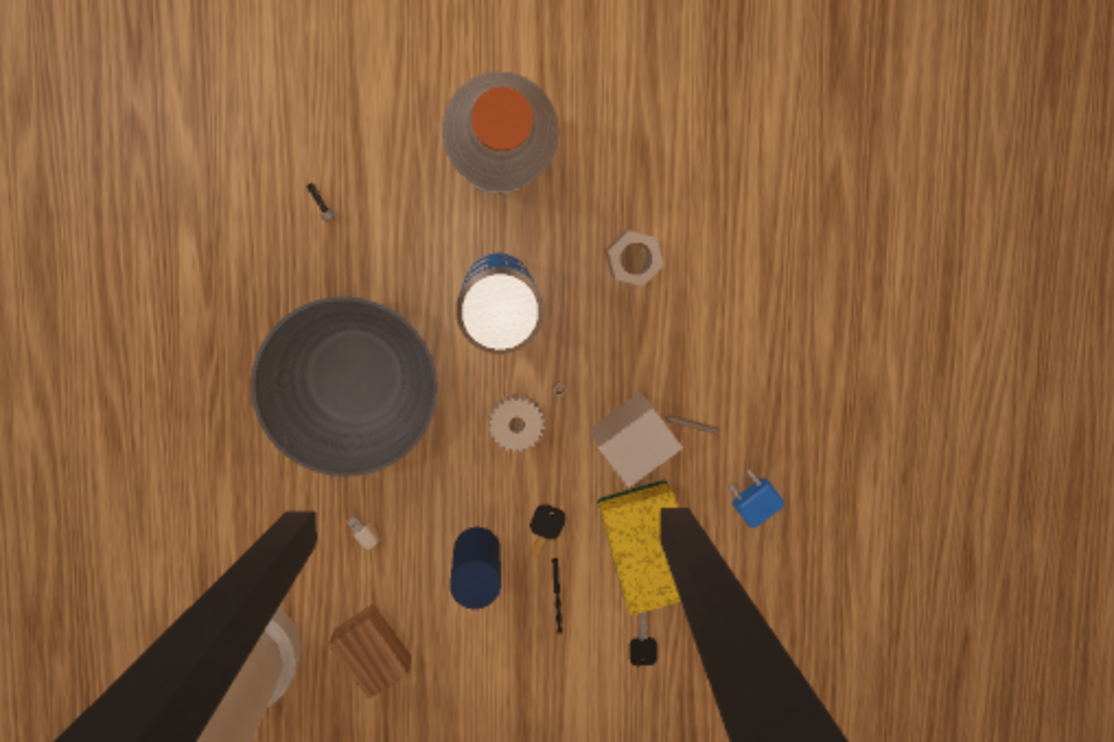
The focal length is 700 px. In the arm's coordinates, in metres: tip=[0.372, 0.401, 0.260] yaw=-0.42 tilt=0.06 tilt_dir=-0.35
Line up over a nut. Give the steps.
Nut: at (644, 270)
Going straight down, the gripper lands at: (490, 309)
Error right in the picture ≈ 0.119 m
Error up in the picture ≈ 0.010 m
Picture right, in the arm's axes = (cos(yaw), sin(yaw)) = (cos(-0.42), sin(-0.42)) = (0.913, -0.408)
Picture up, in the arm's axes = (-sin(yaw), cos(yaw)) = (0.408, 0.913)
Move = error right × picture right + error up × picture up = 0.119 × (0.913, -0.408) + 0.010 × (0.408, 0.913) = (0.113, -0.039) m
New position = tip + move = (0.372, 0.401) + (0.113, -0.039) = (0.485, 0.362) m
Length of the move = √(0.113² + (-0.039)²) = 0.120 m
Already lined up (within 0.02 m)? 0.120 ≥ 0.02, so no
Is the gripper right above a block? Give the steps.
Block: at (635, 441)
Going straight down, the gripper lands at: (490, 309)
Error right in the picture ≈ 0.106 m
Error up in the picture ≈ -0.114 m
Picture right, in the arm's axes = (cos(yaw), sin(yaw)) = (cos(-0.42), sin(-0.42)) = (0.913, -0.408)
Picture up, in the arm's axes = (-sin(yaw), cos(yaw)) = (0.408, 0.913)
Move = error right × picture right + error up × picture up = 0.106 × (0.913, -0.408) + (-0.114) × (0.408, 0.913) = (0.050, -0.147) m
New position = tip + move = (0.372, 0.401) + (0.050, -0.147) = (0.422, 0.254) m
Length of the move = √(0.050² + (-0.147)²) = 0.155 m
Lined up (within 0.02 m)? 0.155 ≥ 0.02, so no
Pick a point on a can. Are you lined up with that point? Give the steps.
Can: at (500, 305)
Going straight down, the gripper lands at: (490, 309)
Error right in the picture ≈ 0.005 m
Error up in the picture ≈ 0.002 m
Picture right, in the arm's axes = (cos(yaw), sin(yaw)) = (cos(-0.42), sin(-0.42)) = (0.913, -0.408)
Picture up, in the arm's axes = (-sin(yaw), cos(yaw)) = (0.408, 0.913)
Move = error right × picture right + error up × picture up = 0.005 × (0.913, -0.408) + 0.002 × (0.408, 0.913) = (0.005, 0.000) m
New position = tip + move = (0.372, 0.401) + (0.005, 0.000) = (0.377, 0.401) m
Length of the move = √(0.005² + 0.000²) = 0.005 m
Lined up (within 0.02 m)? 0.005 < 0.02, so yes
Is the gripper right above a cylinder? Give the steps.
Cylinder: at (476, 567)
Going straight down, the gripper lands at: (490, 309)
Error right in the picture ≈ -0.015 m
Error up in the picture ≈ -0.205 m
Picture right, in the arm's axes = (cos(yaw), sin(yaw)) = (cos(-0.42), sin(-0.42)) = (0.913, -0.408)
Picture up, in the arm's axes = (-sin(yaw), cos(yaw)) = (0.408, 0.913)
Move = error right × picture right + error up × picture up = -0.015 × (0.913, -0.408) + (-0.205) × (0.408, 0.913) = (-0.097, -0.181) m
New position = tip + move = (0.372, 0.401) + (-0.097, -0.181) = (0.275, 0.220) m
Length of the move = √((-0.097)² + (-0.181)²) = 0.205 m
Lined up (within 0.02 m)? 0.205 ≥ 0.02, so no
